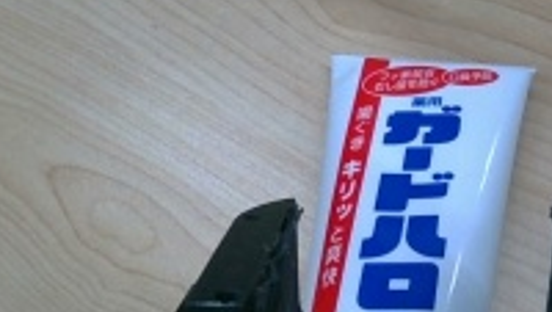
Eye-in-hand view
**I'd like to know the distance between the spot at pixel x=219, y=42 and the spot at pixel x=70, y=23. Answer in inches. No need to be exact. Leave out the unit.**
2

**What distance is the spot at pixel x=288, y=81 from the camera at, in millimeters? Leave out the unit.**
198

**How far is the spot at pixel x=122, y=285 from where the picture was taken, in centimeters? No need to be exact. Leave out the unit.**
18

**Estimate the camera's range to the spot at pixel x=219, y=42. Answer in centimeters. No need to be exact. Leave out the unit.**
21

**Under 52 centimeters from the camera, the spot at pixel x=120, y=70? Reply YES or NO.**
YES

